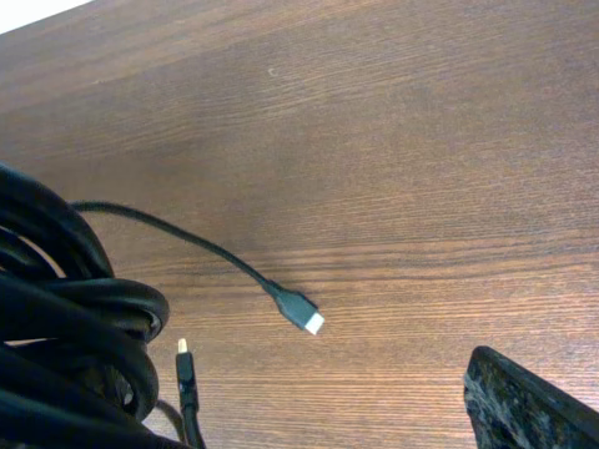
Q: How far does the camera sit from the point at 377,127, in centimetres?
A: 35.0 centimetres
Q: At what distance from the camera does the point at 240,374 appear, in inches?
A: 12.8 inches
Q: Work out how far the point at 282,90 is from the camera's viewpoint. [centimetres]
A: 39.5 centimetres
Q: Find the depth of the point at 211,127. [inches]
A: 16.2 inches
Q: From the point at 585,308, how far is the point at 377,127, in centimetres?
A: 20.3 centimetres
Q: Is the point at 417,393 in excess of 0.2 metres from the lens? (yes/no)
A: Yes
